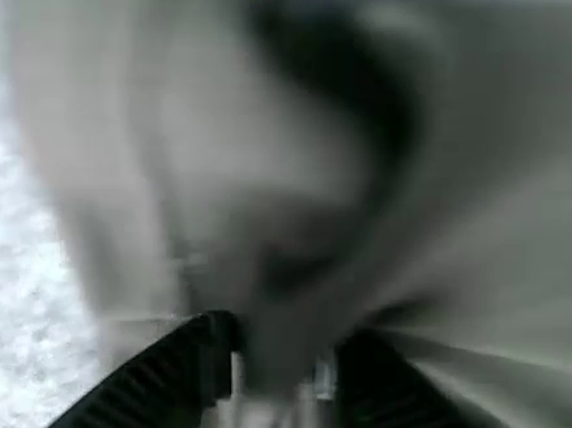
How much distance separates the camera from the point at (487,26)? 8.5 cm
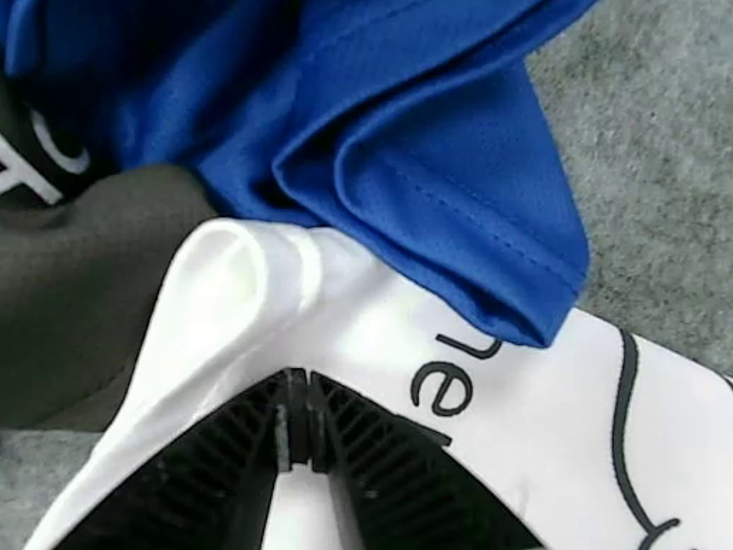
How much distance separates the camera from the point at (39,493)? 12.9 cm
